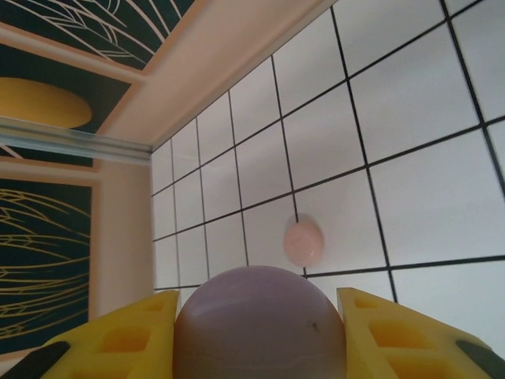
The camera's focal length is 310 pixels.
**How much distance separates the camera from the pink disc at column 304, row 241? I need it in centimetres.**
around 34.2 cm

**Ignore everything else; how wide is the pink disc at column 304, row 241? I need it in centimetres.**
around 4.6 cm

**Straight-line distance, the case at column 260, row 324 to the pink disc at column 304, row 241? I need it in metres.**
around 0.272 m

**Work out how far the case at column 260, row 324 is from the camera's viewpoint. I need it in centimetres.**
around 7.5 cm

